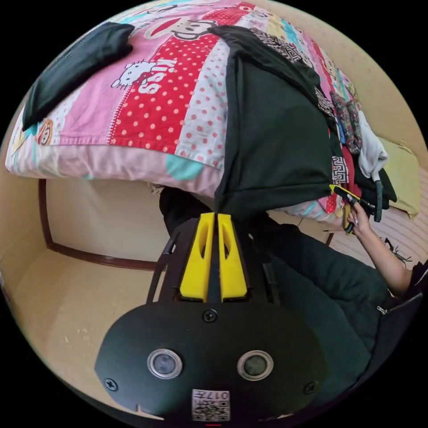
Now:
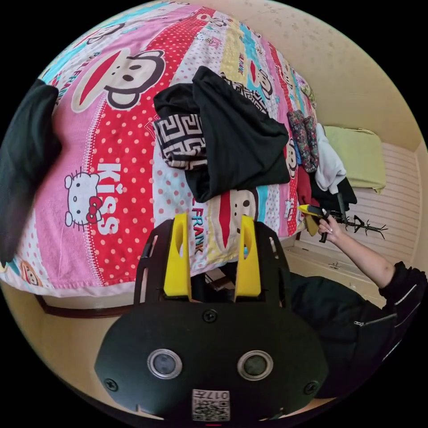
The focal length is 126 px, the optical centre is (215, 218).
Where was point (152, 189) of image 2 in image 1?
[199, 74]
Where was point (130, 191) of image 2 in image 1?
[179, 73]
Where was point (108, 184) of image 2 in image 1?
[162, 67]
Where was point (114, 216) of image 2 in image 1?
[158, 83]
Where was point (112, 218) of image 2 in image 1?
[155, 84]
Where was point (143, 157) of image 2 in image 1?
[197, 59]
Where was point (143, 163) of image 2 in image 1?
[196, 61]
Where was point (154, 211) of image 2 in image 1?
[195, 87]
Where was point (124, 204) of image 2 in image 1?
[170, 78]
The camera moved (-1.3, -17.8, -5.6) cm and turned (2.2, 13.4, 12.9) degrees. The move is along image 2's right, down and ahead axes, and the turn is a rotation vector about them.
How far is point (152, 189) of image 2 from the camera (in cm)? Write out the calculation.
Same point in image 1: (199, 74)
Lens distortion: too large to triangulate
Estimated depth: about 17.3 cm
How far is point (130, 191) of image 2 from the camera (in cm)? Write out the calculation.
Same point in image 1: (179, 73)
Lens distortion: too large to triangulate
Estimated depth: about 15.7 cm
